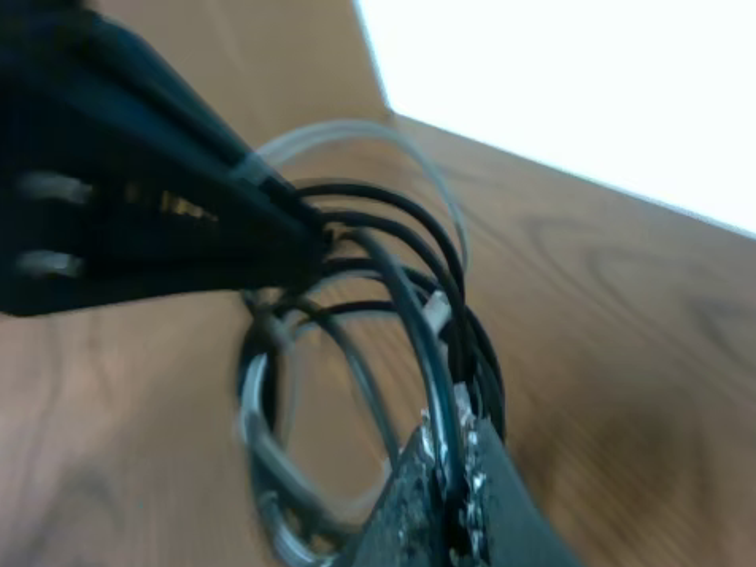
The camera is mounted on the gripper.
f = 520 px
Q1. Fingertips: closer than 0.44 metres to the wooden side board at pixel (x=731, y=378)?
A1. Yep.

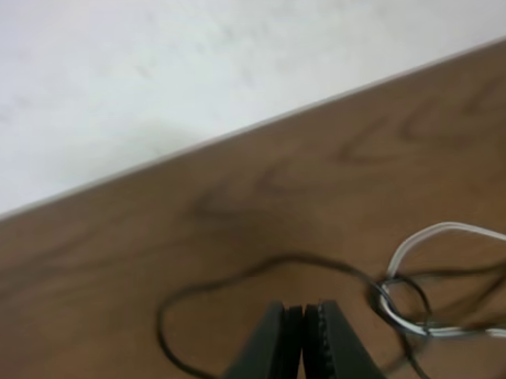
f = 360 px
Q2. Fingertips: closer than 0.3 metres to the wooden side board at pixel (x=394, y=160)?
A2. Nope.

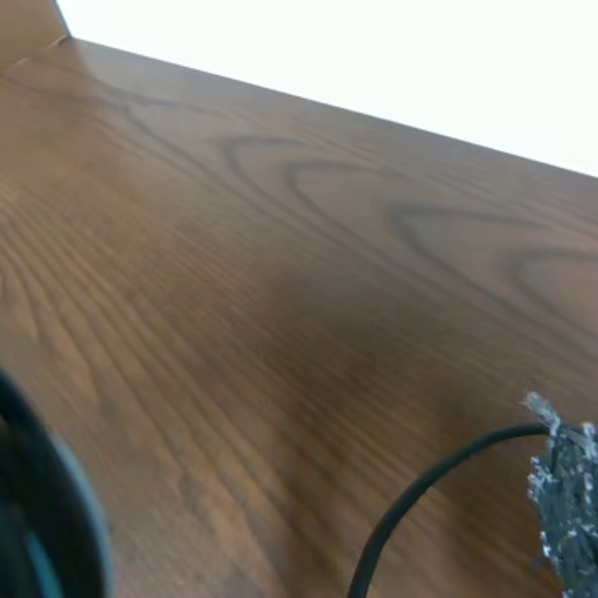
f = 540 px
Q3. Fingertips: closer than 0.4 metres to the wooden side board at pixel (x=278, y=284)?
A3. Yep.

